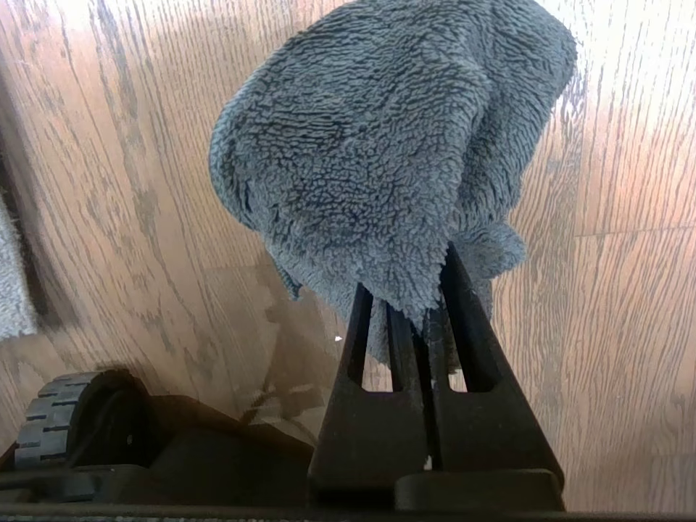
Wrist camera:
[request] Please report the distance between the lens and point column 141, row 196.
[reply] From where the picture was taken, point column 141, row 196 is about 47 cm away.
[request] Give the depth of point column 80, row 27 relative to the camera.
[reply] The z-distance from the camera to point column 80, row 27 is 41 cm.
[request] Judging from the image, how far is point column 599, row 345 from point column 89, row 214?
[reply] Measured point to point, point column 599, row 345 and point column 89, row 214 are 56 cm apart.
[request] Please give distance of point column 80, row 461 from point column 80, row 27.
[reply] Straight-line distance, point column 80, row 461 to point column 80, row 27: 39 cm.
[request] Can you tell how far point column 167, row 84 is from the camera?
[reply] The camera is separated from point column 167, row 84 by 43 cm.
